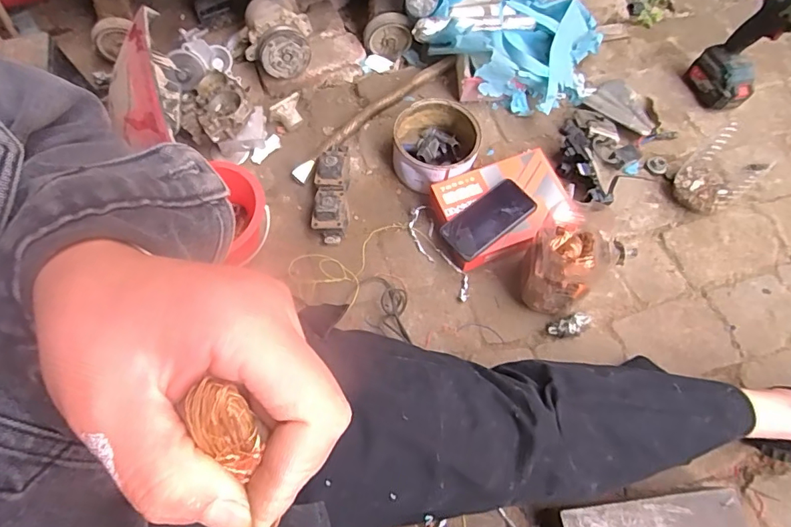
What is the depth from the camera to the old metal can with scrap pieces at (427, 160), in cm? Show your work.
Opposite edges: (428, 98), (427, 194)
Physical span across the view ≈ 17.5 cm
Span in the image = √((428 − 427)² + (194 − 98)²) = 96 px
Focal length ≈ 480 px
Distance from the camera = focal length × physical span ÷ span in the image = 480 × 17.5 ÷ 96 = 87.5 cm
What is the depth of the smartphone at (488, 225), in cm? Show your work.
Opposite edges: (449, 249), (524, 192)
Physical span across the view ≈ 15.5 cm
Span in the image = √((524 − 449)² + (249 − 192)²) = 94 px
Distance from the camera = focal length × physical span ÷ span in the image = 480 × 15.5 ÷ 94 = 79.1 cm
